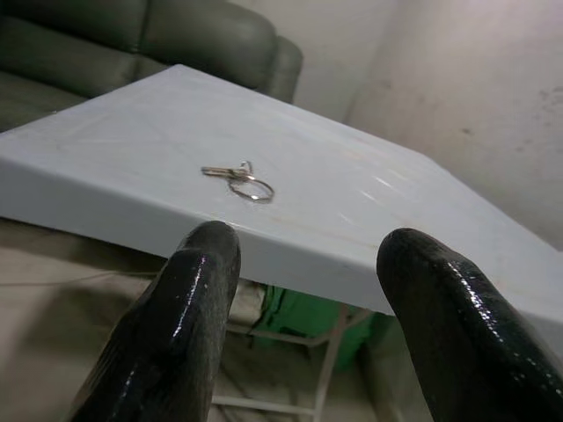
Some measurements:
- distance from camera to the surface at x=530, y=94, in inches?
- 36.6in
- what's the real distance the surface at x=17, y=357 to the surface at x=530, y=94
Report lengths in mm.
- 1438mm
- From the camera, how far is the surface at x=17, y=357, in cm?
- 83.9cm
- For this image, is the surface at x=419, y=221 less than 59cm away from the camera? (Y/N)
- Y
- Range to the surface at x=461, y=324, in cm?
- 6.4cm
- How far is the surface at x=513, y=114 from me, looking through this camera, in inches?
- 38.0in
